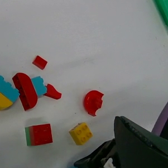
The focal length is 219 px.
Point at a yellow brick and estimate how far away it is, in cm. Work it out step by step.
Position in the image: (80, 134)
Edges: (72, 140), (88, 128)
Apparent size = sqrt((88 - 72)**2 + (140 - 128)**2) = 20 px
True size ~ 3.7 cm
Depth = focal length * true size / apparent size = 219 * 3.7 / 20 = 40.5 cm
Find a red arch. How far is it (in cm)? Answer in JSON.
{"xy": [24, 91], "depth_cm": 36.2}
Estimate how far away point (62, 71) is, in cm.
44.1
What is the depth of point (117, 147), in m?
0.144
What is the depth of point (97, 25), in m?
0.517
